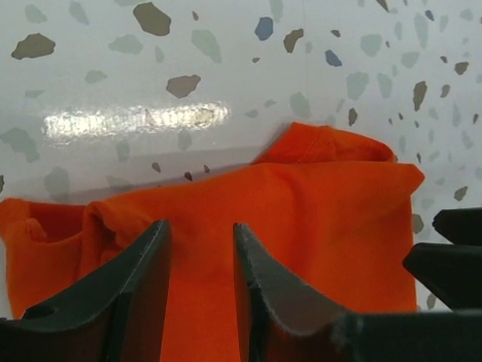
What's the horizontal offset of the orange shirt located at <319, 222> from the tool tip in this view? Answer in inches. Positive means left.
-2.4
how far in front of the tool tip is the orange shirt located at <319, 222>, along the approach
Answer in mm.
43
